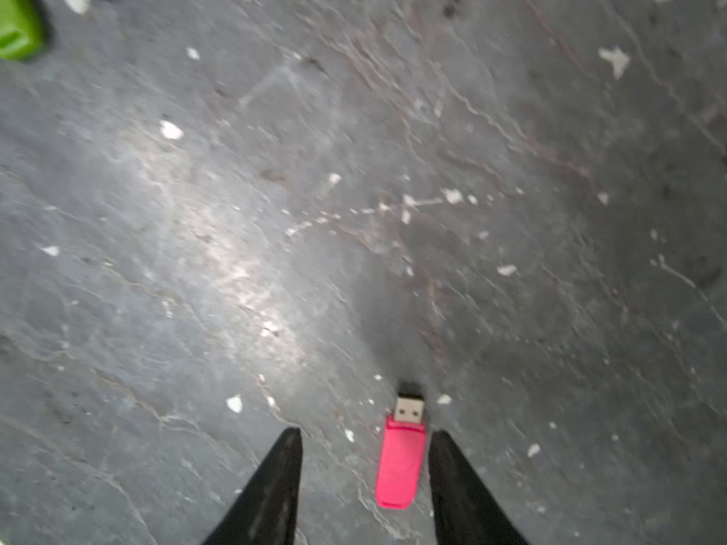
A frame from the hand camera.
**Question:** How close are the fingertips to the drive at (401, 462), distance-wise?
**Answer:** Roughly 0.064 m.

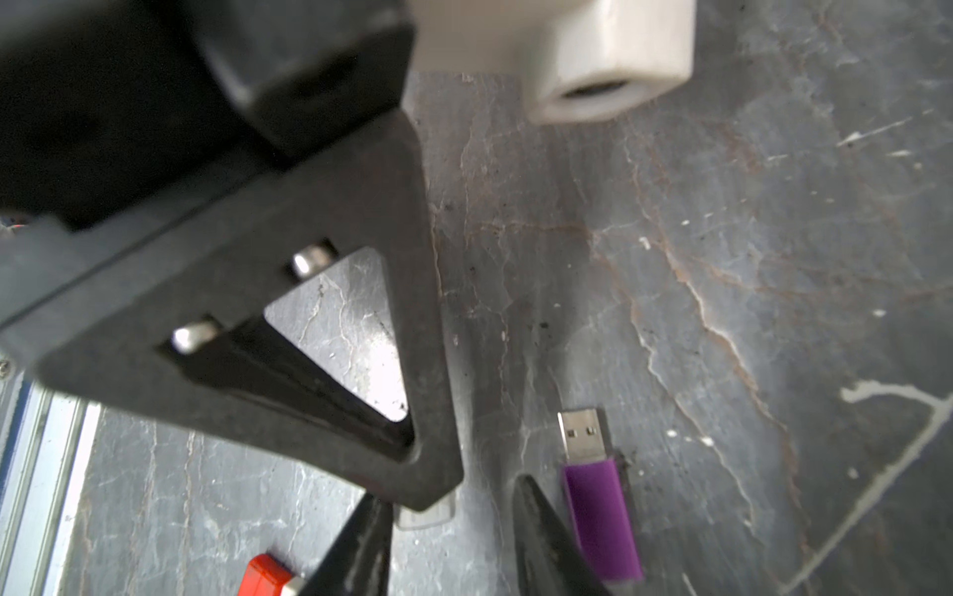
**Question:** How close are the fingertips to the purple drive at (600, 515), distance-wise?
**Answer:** Roughly 0.045 m.

